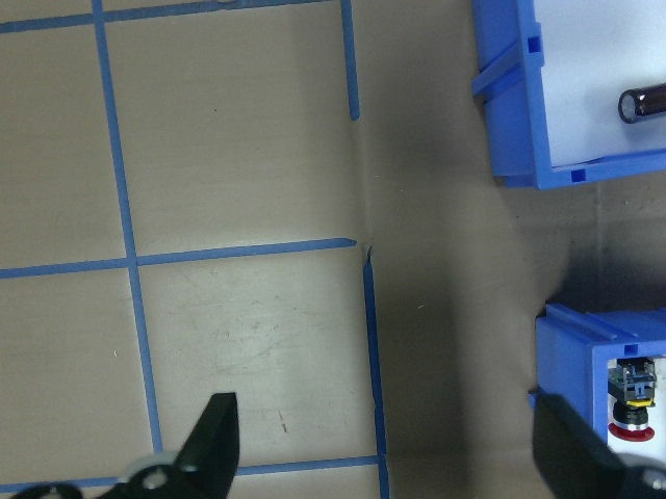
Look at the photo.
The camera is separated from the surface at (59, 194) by 19.1 in.
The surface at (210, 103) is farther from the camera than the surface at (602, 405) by 3.8 in.
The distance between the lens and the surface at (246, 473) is 20.5 in.
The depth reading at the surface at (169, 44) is 18.4 in.
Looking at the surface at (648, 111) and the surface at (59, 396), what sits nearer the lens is the surface at (648, 111).
